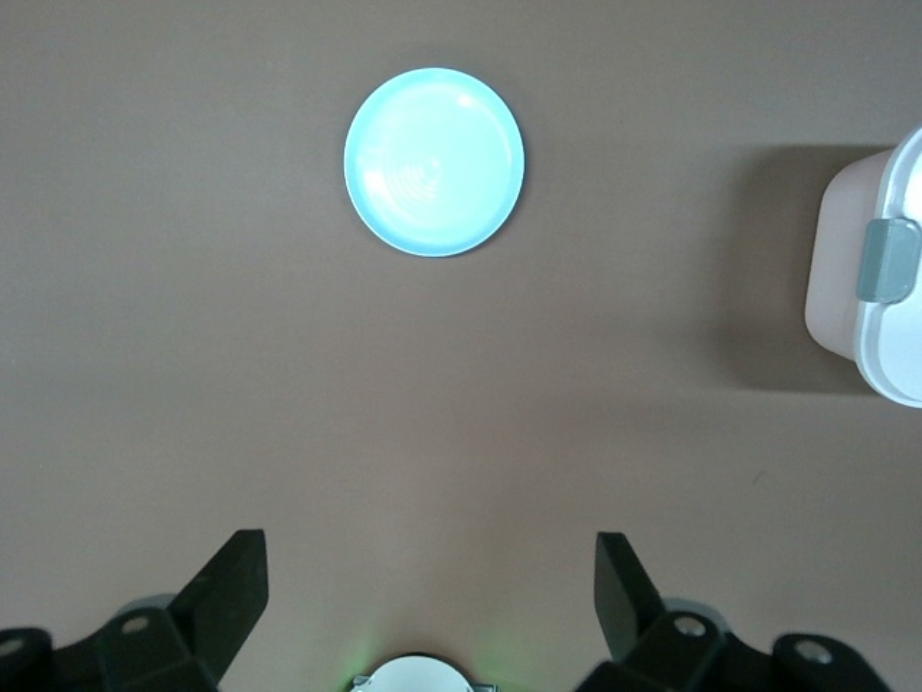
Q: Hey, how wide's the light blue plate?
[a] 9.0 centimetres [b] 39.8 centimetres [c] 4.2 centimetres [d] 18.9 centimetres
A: [d] 18.9 centimetres
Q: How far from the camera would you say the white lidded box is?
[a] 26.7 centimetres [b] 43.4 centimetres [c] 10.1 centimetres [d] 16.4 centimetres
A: [b] 43.4 centimetres
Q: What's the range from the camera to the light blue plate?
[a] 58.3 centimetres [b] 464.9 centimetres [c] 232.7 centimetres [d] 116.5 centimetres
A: [a] 58.3 centimetres
